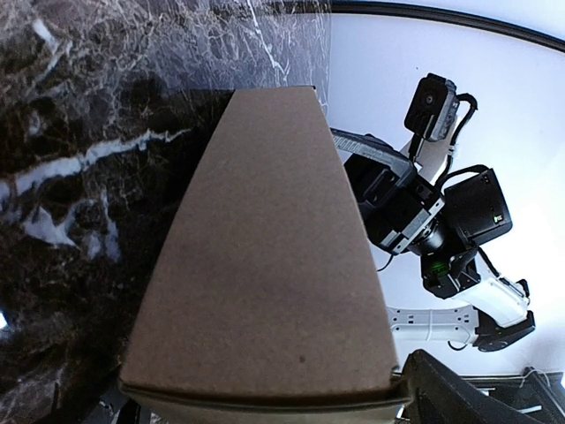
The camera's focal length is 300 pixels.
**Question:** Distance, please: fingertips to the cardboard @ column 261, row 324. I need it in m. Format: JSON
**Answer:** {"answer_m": 0.039}

